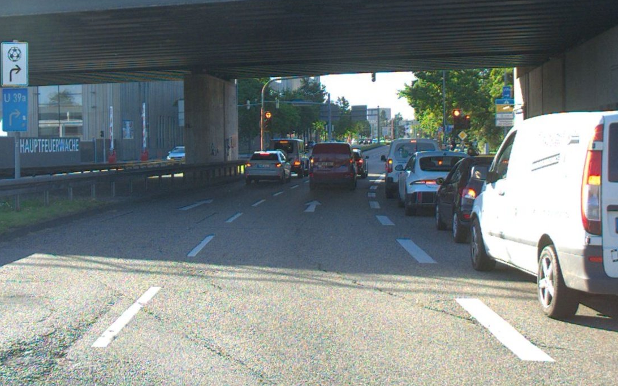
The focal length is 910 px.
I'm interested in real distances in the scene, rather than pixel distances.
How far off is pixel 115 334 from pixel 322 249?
627cm

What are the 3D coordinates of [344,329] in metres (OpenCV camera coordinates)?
(0.29, 1.06, 7.54)

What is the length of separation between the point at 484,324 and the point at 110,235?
26.4 ft

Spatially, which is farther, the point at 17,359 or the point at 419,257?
the point at 419,257

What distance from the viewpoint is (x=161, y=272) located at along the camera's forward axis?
10433 millimetres

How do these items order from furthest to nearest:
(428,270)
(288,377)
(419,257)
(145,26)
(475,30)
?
(475,30)
(145,26)
(419,257)
(428,270)
(288,377)

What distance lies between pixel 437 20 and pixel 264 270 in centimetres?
1957

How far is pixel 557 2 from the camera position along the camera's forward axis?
26328mm

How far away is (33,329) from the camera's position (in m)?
7.16

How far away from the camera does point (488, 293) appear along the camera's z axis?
954cm

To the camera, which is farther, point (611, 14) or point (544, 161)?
point (611, 14)

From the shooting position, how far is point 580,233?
323 inches

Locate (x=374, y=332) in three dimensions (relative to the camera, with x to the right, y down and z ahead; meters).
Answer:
(0.52, 1.07, 7.47)

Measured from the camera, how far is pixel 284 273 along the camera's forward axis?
10.5 m

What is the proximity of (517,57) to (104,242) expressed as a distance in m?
34.4

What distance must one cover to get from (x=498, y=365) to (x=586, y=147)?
2554mm

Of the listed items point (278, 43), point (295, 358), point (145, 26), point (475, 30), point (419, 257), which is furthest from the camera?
point (278, 43)

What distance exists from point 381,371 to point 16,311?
345 centimetres

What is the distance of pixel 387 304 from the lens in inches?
345

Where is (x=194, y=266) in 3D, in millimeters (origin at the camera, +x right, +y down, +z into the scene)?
(-1413, 862, 11164)

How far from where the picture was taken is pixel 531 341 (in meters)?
7.40

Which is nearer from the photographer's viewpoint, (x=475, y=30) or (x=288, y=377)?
(x=288, y=377)

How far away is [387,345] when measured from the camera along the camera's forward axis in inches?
276
